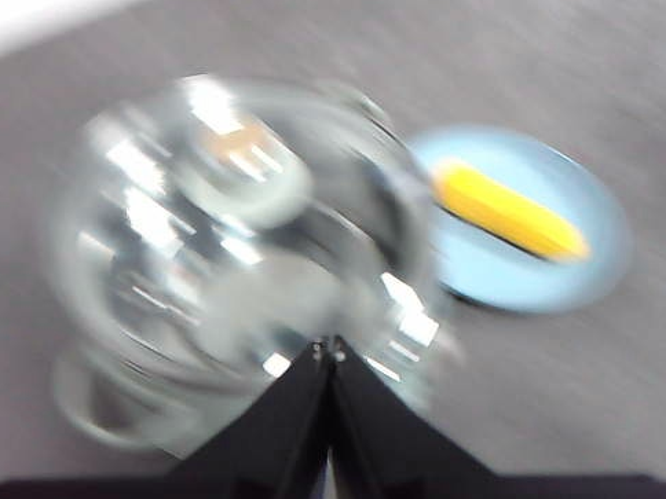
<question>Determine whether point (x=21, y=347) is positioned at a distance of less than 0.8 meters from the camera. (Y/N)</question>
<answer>Y</answer>
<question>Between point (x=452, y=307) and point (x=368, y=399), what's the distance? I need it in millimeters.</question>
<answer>~428 millimeters</answer>
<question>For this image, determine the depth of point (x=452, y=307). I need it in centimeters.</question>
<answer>That's 51.8 centimeters.</answer>
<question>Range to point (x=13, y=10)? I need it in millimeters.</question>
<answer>About 733 millimeters from the camera.</answer>
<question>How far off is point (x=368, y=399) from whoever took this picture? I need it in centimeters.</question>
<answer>The camera is 10.1 centimeters from point (x=368, y=399).</answer>
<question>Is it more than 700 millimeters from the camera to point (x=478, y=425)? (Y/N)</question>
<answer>N</answer>
